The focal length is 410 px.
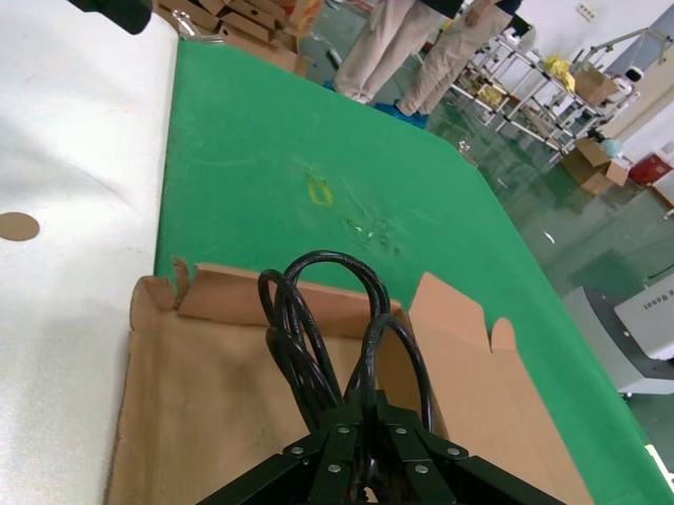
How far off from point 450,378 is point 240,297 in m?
0.183

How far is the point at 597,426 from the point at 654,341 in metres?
1.866

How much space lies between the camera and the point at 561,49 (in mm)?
4761

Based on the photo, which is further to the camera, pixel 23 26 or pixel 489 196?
pixel 489 196

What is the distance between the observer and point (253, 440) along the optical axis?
26.8cm

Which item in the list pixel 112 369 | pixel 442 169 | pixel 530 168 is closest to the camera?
pixel 112 369

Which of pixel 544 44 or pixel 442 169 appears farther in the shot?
pixel 544 44

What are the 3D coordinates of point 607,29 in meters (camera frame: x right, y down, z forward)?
(3.055, -2.571, 4.652)

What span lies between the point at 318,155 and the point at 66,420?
413mm

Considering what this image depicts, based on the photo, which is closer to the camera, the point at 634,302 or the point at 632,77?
the point at 634,302

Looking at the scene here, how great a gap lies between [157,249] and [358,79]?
91.09 inches

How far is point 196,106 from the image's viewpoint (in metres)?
0.480

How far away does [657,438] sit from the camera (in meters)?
2.101

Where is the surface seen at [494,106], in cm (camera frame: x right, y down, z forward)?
(159.7, -152.8, 422.4)

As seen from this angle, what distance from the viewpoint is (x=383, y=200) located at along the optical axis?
56.2 cm

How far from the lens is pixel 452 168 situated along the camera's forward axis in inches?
30.28

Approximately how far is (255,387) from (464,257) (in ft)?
1.257

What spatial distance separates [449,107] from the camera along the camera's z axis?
4083 millimetres

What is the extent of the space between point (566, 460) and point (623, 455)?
11.8 centimetres

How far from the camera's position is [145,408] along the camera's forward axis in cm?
22.6

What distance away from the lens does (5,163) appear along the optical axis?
30.9 cm

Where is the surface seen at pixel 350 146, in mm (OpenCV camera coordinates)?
(16, -160, 612)

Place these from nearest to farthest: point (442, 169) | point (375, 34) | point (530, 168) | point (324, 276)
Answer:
1. point (324, 276)
2. point (442, 169)
3. point (375, 34)
4. point (530, 168)
